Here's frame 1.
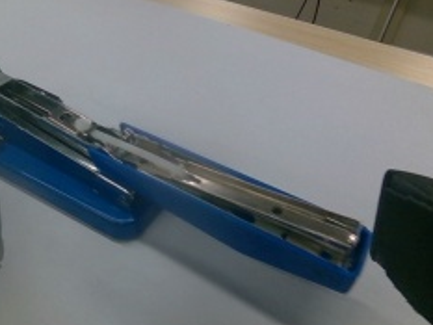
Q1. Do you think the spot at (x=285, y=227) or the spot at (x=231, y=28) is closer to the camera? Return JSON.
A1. {"value": "spot at (x=285, y=227)"}

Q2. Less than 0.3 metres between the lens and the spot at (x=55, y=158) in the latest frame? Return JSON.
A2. {"value": true}

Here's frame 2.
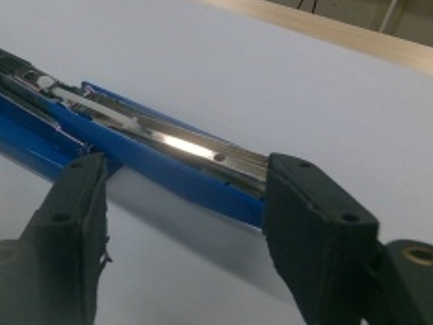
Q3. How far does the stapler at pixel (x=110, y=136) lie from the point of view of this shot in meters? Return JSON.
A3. {"value_m": 0.164}

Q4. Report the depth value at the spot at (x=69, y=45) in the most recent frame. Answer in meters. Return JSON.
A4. {"value_m": 0.273}

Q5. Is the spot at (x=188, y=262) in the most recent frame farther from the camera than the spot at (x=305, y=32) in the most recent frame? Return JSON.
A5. {"value": false}

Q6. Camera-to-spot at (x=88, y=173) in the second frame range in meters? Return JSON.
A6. {"value_m": 0.089}

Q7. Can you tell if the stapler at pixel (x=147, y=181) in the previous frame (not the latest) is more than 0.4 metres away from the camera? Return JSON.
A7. {"value": false}

